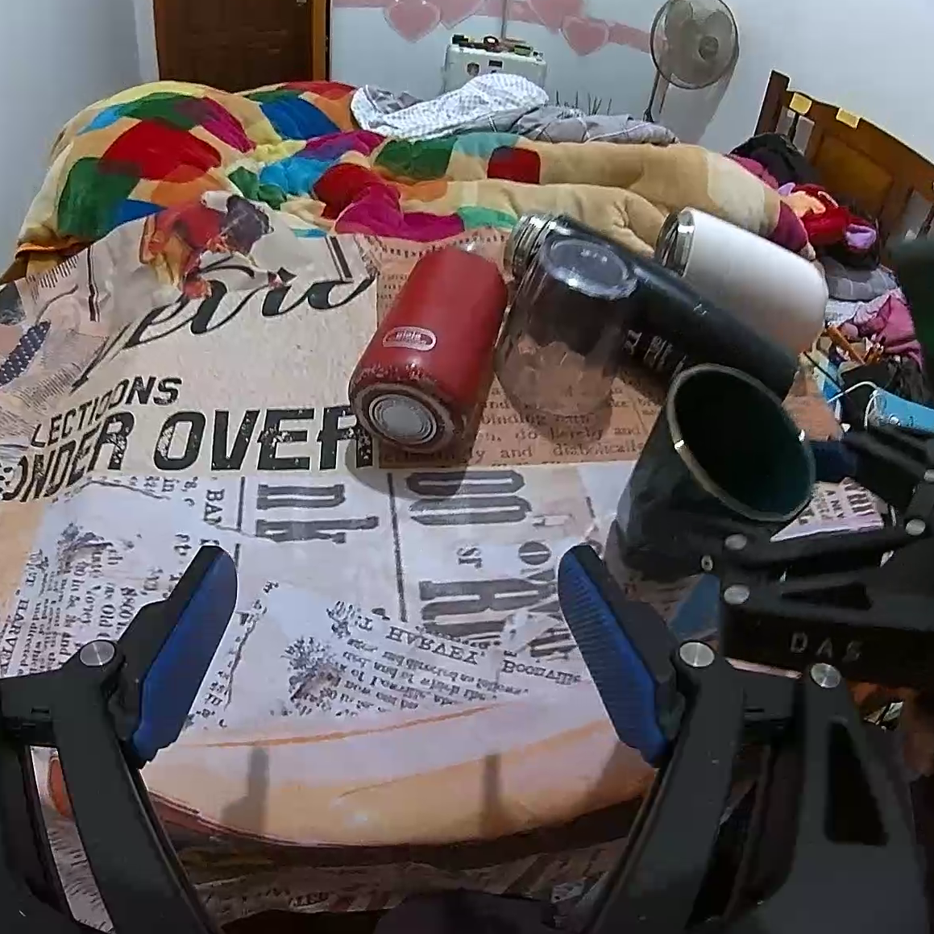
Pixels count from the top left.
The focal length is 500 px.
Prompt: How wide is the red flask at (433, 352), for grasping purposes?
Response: around 6.0 cm

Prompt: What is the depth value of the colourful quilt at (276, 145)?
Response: around 75.5 cm

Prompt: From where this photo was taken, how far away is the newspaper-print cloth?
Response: around 22.8 cm

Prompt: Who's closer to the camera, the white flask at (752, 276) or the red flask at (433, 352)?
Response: the red flask

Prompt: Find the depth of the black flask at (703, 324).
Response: around 24.5 cm

